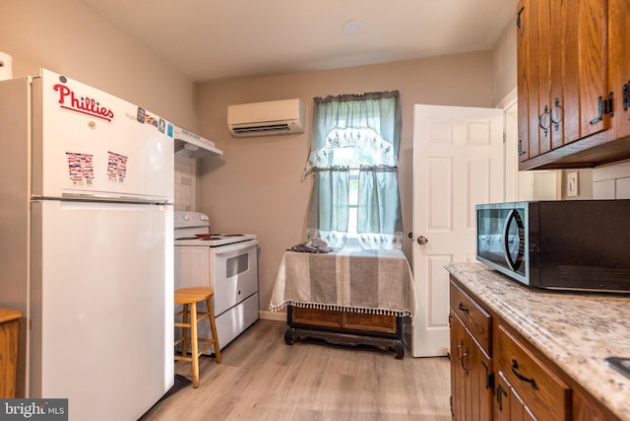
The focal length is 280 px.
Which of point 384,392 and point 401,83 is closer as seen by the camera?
point 384,392

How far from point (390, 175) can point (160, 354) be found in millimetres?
2242

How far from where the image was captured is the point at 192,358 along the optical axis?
6.25ft

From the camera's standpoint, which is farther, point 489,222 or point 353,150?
point 353,150

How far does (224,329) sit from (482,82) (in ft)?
10.2

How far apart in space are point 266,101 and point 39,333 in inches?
102

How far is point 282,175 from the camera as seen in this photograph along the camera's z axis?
302cm

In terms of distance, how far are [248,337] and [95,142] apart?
2.03m

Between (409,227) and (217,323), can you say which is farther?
(409,227)

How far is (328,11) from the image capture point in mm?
2059

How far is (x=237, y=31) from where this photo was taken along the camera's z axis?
2.29 meters

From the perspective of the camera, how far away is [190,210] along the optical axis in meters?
3.08

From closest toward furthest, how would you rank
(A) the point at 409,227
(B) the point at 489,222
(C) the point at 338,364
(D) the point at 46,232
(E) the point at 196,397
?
(D) the point at 46,232 < (B) the point at 489,222 < (E) the point at 196,397 < (C) the point at 338,364 < (A) the point at 409,227

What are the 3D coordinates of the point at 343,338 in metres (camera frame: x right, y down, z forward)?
(0.23, 1.04, 2.32)

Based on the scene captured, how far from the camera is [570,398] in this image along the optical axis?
0.57 m

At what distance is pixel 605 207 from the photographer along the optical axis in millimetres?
924

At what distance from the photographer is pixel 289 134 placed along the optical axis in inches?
117

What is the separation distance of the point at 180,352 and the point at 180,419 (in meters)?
0.76

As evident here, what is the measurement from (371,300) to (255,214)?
5.05 ft

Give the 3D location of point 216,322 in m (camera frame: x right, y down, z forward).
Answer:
(-0.78, 0.89, 2.26)

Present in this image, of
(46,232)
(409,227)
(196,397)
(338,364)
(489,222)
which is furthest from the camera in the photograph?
(409,227)

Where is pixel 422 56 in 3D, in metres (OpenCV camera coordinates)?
(1.01, -1.43, 2.66)

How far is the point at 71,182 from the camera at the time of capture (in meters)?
1.17
